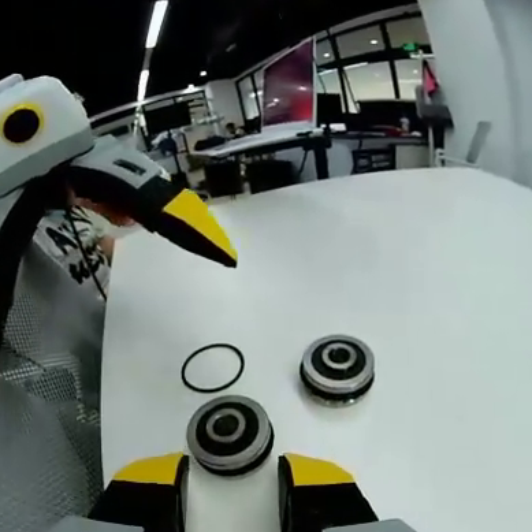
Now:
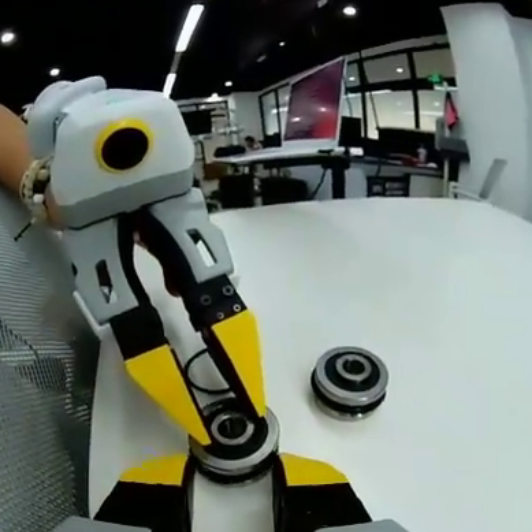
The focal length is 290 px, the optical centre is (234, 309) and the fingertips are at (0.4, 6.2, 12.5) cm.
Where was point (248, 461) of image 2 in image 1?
[242, 456]
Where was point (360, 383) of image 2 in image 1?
[347, 371]
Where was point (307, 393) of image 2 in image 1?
[296, 384]
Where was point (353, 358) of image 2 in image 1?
[338, 347]
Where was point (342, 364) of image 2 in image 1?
[328, 354]
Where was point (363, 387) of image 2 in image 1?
[349, 375]
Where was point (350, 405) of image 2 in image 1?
[339, 393]
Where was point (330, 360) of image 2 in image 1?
[316, 351]
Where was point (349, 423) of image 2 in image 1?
[340, 410]
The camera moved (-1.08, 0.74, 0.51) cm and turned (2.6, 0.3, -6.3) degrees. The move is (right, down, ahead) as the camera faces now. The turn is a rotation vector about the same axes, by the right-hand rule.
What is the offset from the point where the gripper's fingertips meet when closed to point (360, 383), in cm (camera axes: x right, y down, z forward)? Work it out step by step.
Match in image 1: (347, 371)
Lens distortion: too large to triangulate
Depth: about 13.6 cm
Right of the camera: about 6.5 cm
Down from the camera: about 3.8 cm
Offset = (right, down, depth) - fingertips = (6.5, 3.8, 13.6) - (0.4, 6.2, 12.5) = (6.1, -2.4, 1.1) cm
If I closed now, would that point be between the fingertips? no
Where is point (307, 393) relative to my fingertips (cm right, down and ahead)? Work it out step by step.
Match in image 1: (296, 384)
Lens distortion: small
With the camera's turn undone = (296, 384) rotated by (-2.6, -0.3, 6.3) degrees = (286, 404)
Parallax in x = 286 - 307 = -21 px
Pixels from centre = 286 - 234 = 52 px
Depth = (focal length * move right - pixels from centre * move ahead) / parallax = (290 * (-1.08) - 52 * 0.51) / (-21) = (-313.2 - 26.52) / (-21) = -339.72 / (-21) = 16.2 cm
Right of the camera: about 4.3 cm
Down from the camera: about 4.9 cm
Offset = (right, down, depth) - fingertips = (4.3, 4.9, 16.2) - (0.4, 6.2, 12.5) = (3.9, -1.3, 3.7) cm
If I closed now, would that point be between the fingertips? no
